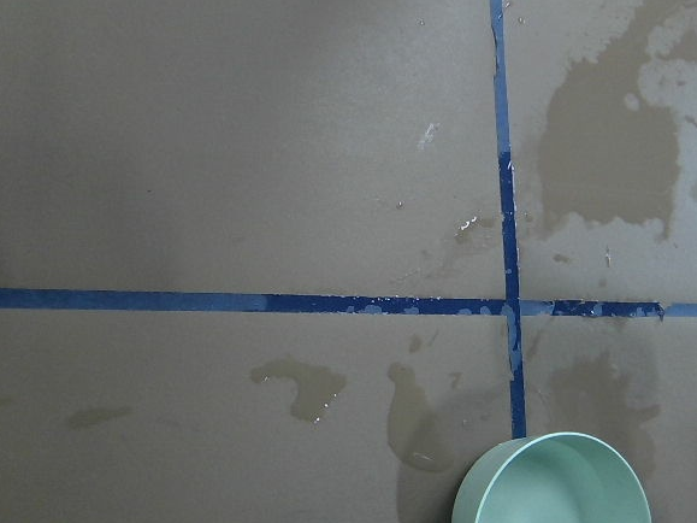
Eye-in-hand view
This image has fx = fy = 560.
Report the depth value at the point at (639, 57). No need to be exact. 43 centimetres
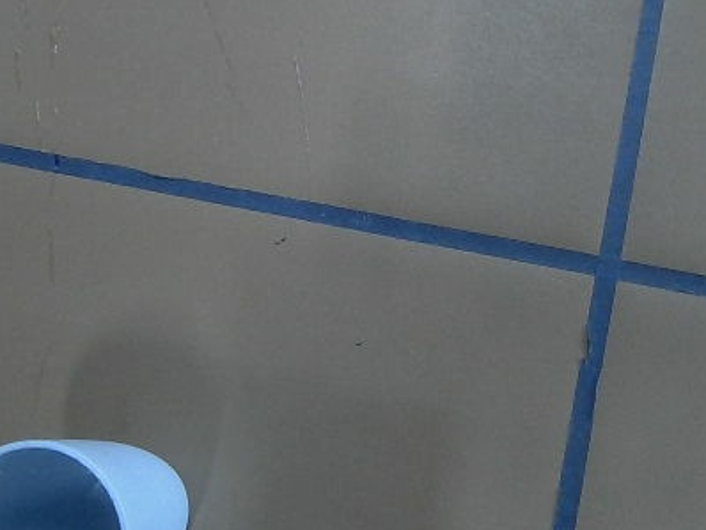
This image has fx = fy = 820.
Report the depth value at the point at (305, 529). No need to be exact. 39 centimetres
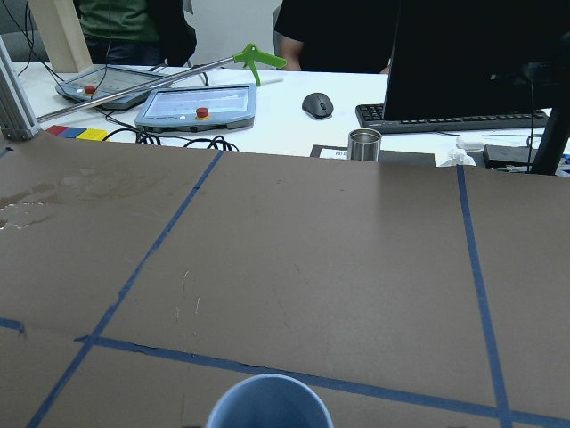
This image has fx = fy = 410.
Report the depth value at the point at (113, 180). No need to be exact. 67 centimetres
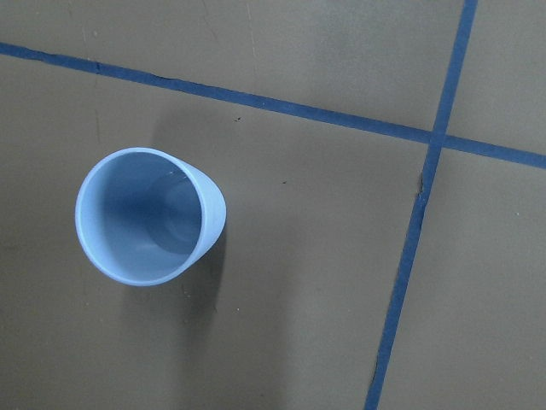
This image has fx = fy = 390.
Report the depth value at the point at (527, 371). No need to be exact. 30 centimetres
